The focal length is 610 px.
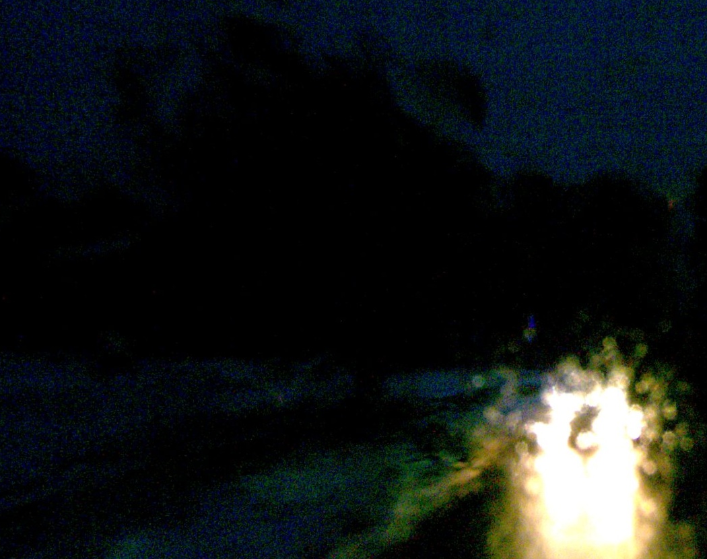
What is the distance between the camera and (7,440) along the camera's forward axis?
10.9 metres

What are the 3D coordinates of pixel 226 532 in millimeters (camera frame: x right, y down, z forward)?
(-1246, 2545, 6564)

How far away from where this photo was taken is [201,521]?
6721 millimetres

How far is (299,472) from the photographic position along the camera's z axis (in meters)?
8.99

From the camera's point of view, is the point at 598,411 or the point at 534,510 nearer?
the point at 534,510

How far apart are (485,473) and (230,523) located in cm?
514

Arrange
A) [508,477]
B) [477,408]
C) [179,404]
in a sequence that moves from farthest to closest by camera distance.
1. [477,408]
2. [179,404]
3. [508,477]

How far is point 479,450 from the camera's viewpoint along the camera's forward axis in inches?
495

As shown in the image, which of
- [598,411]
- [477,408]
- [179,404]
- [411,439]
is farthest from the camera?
[477,408]

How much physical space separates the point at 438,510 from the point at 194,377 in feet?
69.3

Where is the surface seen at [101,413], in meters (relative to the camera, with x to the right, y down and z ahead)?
(-4.70, 2.73, 13.96)

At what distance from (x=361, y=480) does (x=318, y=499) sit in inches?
51.0

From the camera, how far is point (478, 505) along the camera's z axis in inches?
313

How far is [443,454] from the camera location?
38.3 ft

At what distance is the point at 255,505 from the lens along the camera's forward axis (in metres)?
7.31

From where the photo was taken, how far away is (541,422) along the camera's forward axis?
1970cm

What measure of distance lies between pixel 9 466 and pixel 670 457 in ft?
34.6

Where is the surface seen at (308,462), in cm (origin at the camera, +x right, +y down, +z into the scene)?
(-68, 278, 977)

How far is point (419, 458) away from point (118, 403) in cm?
785

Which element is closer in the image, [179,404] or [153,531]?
[153,531]

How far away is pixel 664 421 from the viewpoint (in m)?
18.7

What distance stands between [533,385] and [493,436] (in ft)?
54.8

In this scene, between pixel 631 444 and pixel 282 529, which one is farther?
pixel 631 444
